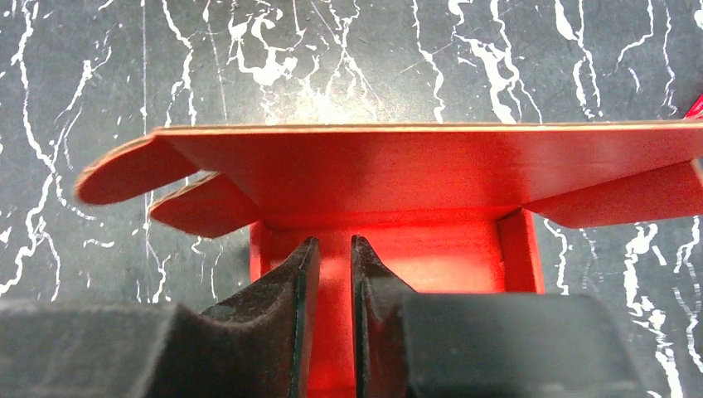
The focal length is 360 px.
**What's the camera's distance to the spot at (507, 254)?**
181 mm.

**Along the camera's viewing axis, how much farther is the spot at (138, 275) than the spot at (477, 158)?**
91 mm.

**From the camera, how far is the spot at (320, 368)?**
166 mm.

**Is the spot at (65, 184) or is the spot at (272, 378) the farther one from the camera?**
The spot at (65, 184).

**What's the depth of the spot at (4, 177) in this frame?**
168 mm.

